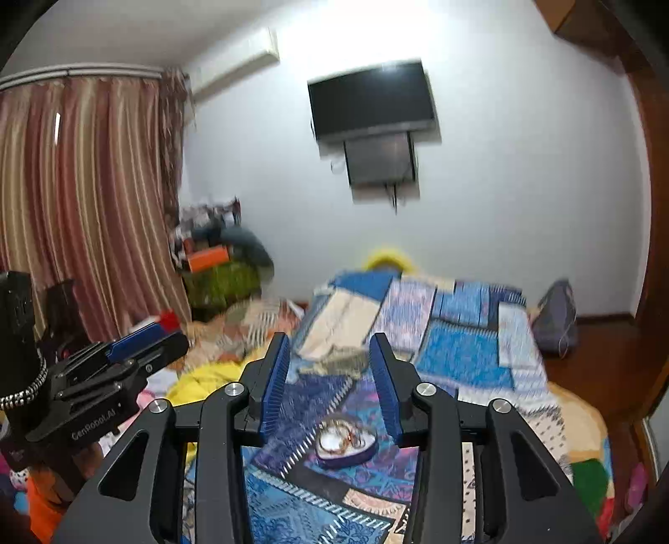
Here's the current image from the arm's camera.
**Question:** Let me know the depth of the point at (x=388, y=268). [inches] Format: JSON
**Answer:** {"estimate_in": 64.3}

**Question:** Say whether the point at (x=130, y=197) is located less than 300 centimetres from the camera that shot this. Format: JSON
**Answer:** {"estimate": true}

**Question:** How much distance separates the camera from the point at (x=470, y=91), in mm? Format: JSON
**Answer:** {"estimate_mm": 1032}

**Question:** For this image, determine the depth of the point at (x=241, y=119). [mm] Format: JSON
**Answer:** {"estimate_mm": 1672}

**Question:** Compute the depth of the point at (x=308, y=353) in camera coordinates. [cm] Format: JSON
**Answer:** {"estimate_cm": 70.2}

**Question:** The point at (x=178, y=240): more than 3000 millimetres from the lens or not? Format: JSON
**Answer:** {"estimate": false}

